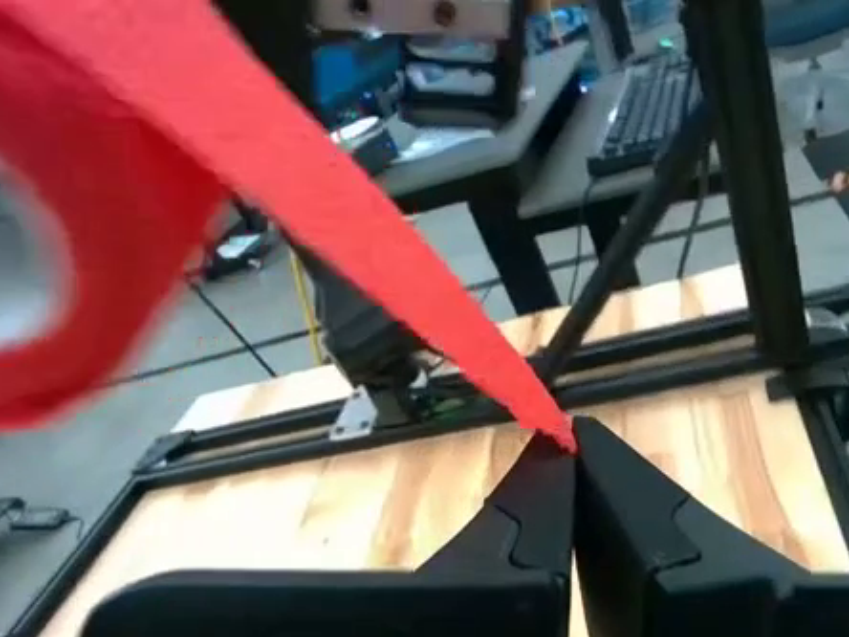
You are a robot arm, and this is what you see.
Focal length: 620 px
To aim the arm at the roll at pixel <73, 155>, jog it 53 millimetres left and 53 millimetres up.
